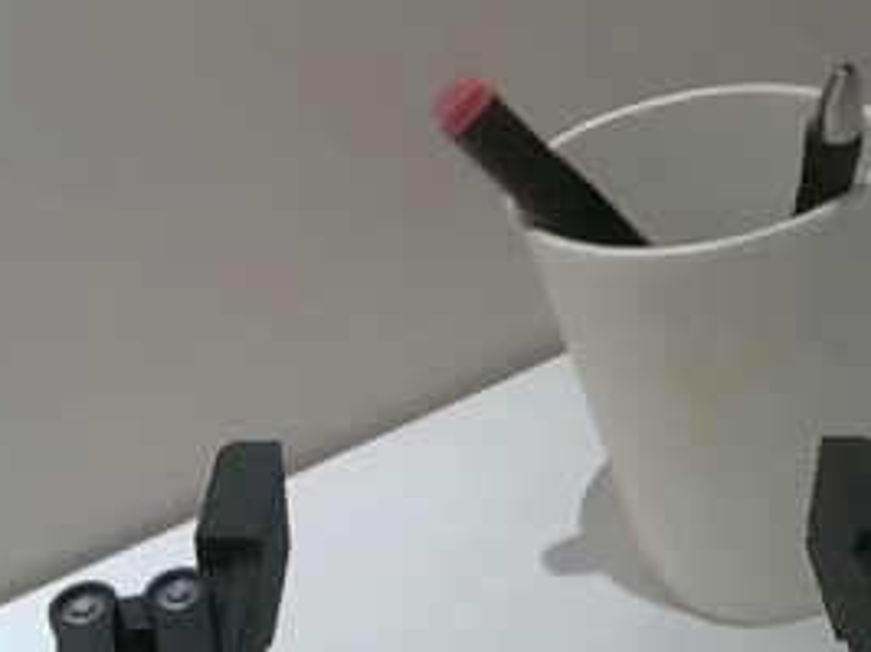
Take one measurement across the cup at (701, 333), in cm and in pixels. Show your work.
Physical size ≈ 12.6 cm
Edge pixels: (692, 606), (710, 89)
Apparent size = √((710 - 692)² + (606 - 89)²) = 517 px
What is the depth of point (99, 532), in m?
0.410
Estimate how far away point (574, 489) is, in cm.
38.3
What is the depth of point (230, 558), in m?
0.161
